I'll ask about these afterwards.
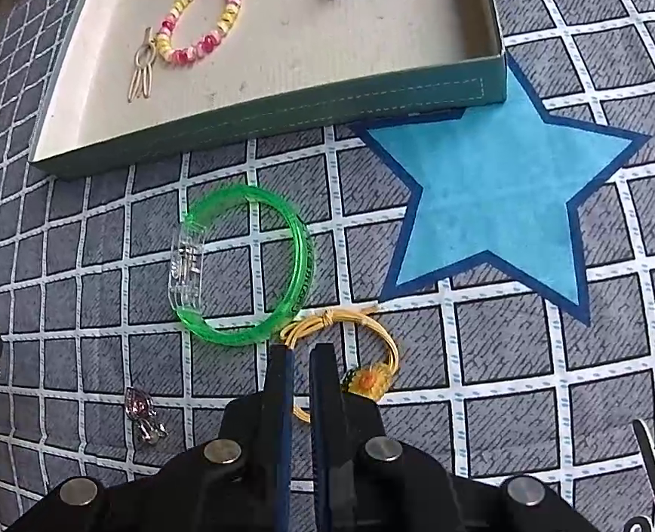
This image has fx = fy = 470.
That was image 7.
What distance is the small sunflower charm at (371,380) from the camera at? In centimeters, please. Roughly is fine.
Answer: 19 cm.
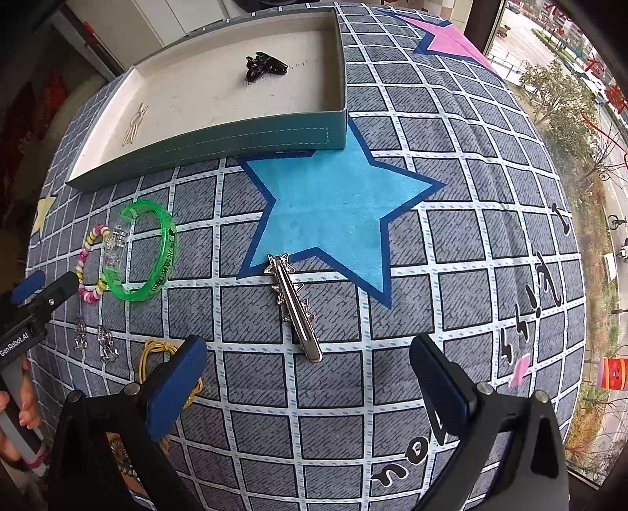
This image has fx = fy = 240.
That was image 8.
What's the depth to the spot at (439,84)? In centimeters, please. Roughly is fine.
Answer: 15 cm.
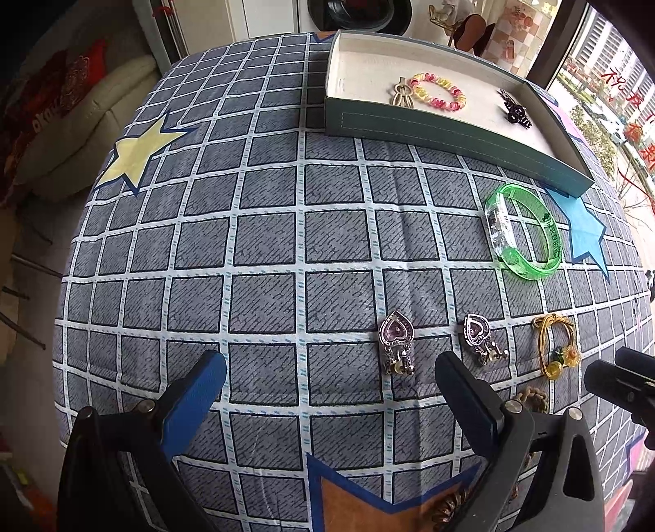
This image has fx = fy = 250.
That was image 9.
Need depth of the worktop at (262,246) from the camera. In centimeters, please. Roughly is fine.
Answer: 14 cm.
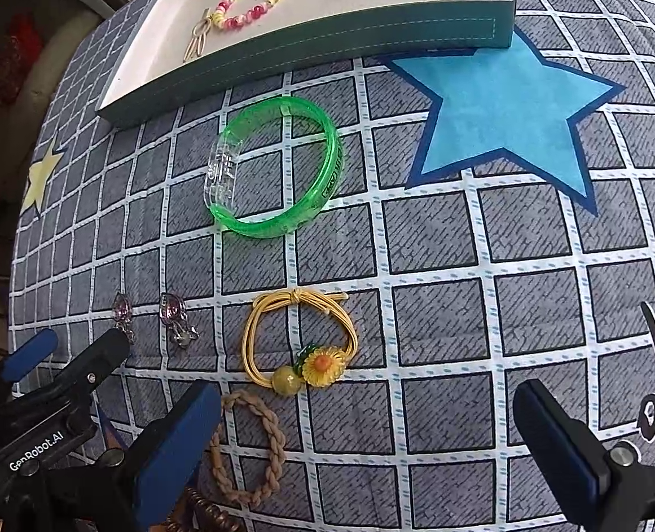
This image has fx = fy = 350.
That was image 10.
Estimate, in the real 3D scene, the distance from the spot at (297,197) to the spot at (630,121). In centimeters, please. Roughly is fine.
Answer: 18 cm.
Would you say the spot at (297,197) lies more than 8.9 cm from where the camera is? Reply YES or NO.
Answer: YES.
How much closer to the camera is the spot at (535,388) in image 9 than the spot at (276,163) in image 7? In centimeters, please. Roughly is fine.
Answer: 11 cm.
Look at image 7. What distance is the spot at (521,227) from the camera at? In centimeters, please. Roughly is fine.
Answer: 18 cm.
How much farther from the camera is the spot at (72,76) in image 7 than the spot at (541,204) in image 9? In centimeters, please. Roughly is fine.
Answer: 14 cm.
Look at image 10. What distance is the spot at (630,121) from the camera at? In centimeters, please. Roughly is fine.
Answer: 11 cm.
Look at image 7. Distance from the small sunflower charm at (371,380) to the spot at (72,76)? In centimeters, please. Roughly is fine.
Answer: 30 cm.
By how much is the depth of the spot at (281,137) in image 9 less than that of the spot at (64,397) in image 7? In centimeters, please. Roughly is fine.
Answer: 8 cm.
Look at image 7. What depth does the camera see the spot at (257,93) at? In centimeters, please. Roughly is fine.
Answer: 24 cm.
